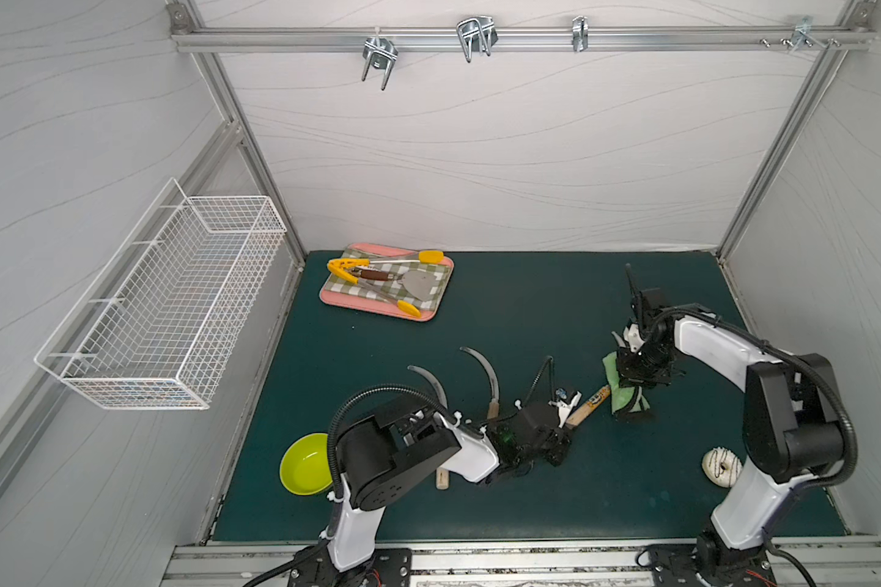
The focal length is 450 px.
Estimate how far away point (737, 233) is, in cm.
120.1
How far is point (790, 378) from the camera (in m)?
0.539
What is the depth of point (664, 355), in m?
0.772
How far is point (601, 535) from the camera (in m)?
0.789
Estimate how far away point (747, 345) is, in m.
0.580
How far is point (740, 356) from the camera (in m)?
0.564
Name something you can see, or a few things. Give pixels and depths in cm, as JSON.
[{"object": "white frosted donut", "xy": [718, 463], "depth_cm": 84.7}, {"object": "green checkered cloth", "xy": [378, 274], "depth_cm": 116.5}, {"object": "yellow-tipped steel tongs", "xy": [433, 257], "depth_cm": 121.1}, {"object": "wooden-handled steel spatula", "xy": [421, 285], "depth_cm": 115.2}, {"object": "pink plastic tray", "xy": [408, 282], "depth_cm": 114.5}]
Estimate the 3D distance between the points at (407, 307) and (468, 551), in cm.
54.0
